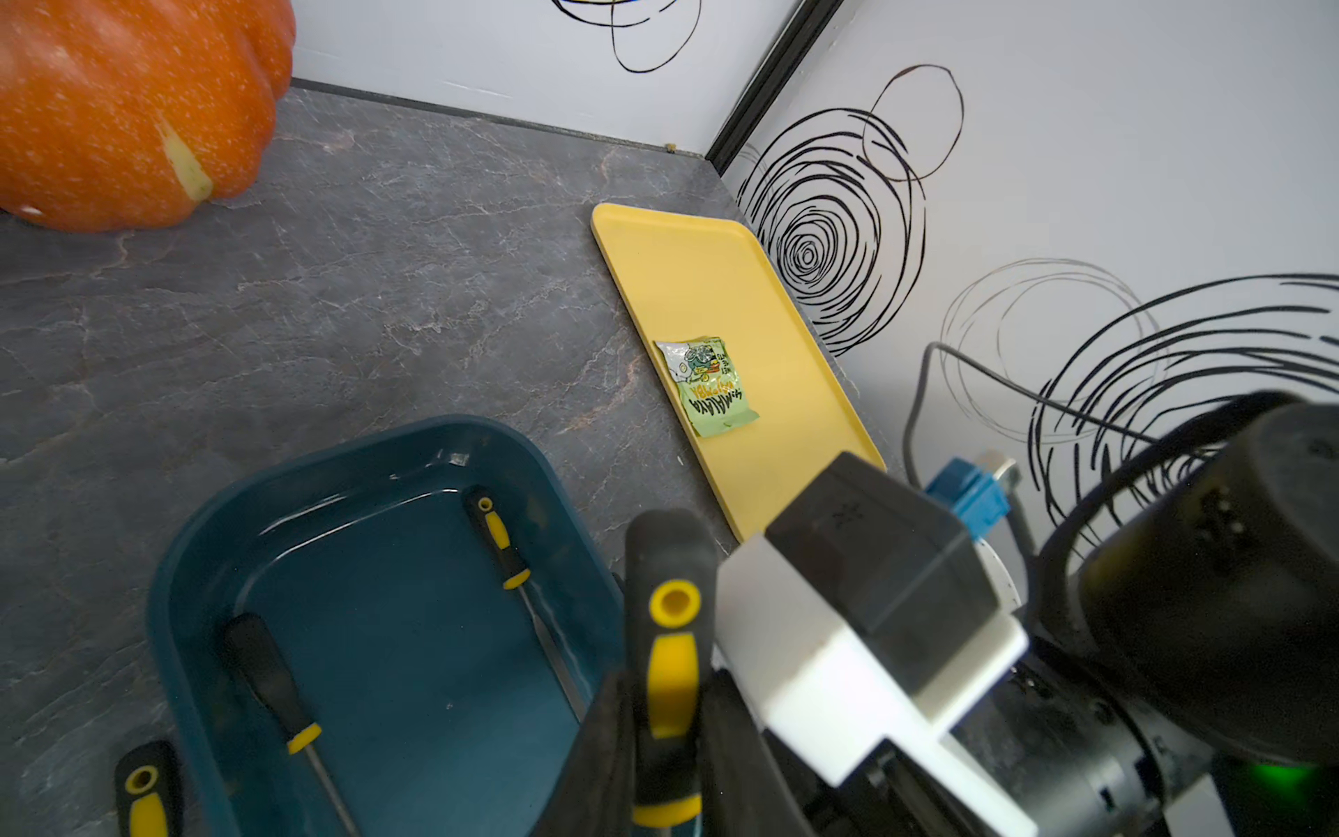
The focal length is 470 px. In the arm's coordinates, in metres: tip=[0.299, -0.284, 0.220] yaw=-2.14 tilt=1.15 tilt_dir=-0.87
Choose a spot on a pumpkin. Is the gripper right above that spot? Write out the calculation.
Pumpkin: at (141, 88)
Going straight down, the gripper lands at: (665, 687)
Error right in the image ≈ -0.201 m
Error up in the image ≈ 0.222 m
Image right, in the arm's axes = (cos(yaw), sin(yaw)) = (cos(-2.14), sin(-2.14)) = (-0.539, -0.842)
Image up, in the arm's axes = (-sin(yaw), cos(yaw)) = (0.842, -0.539)
Move = error right * image right + error up * image up = -0.201 * (-0.539, -0.842) + 0.222 * (0.842, -0.539) = (0.295, 0.050) m
New position = tip + move = (0.299, -0.284) + (0.295, 0.050) = (0.594, -0.234) m
Distance to move = sqrt(0.295^2 + 0.050^2) = 0.299 m
Lined up (within 0.02 m)? 0.299 >= 0.02, so no
